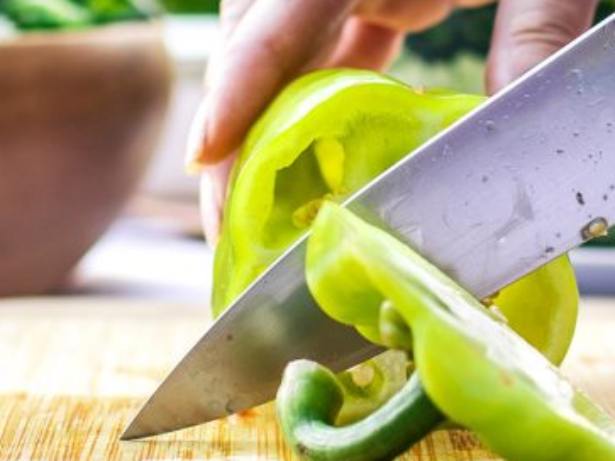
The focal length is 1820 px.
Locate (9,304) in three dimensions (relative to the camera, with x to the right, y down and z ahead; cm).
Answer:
(-24, 6, 145)

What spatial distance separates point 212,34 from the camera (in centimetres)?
211

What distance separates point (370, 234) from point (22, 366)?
383 millimetres

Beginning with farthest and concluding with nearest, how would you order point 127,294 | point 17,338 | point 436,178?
point 127,294 > point 17,338 > point 436,178

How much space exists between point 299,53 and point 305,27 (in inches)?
0.7

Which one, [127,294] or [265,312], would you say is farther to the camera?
[127,294]

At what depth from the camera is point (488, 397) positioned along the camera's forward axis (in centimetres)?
91

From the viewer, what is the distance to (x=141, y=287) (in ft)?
5.69

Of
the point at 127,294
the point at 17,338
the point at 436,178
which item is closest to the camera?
the point at 436,178

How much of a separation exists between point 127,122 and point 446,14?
293mm

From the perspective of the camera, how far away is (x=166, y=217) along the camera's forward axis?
207 cm

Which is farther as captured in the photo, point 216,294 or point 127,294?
point 127,294

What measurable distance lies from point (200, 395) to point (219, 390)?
0.04 ft

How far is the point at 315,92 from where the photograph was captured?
1151 mm

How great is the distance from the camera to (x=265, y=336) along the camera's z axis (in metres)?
1.10

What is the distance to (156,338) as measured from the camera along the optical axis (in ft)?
4.50

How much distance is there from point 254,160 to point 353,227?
0.18 metres

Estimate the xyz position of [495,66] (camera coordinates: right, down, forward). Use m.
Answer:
(0.12, -0.11, 1.19)

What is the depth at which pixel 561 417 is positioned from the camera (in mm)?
925

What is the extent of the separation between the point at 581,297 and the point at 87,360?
20.1 inches

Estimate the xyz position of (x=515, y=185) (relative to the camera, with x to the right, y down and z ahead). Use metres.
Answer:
(0.12, -0.03, 1.08)

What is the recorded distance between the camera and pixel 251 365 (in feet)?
3.62

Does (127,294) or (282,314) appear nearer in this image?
(282,314)
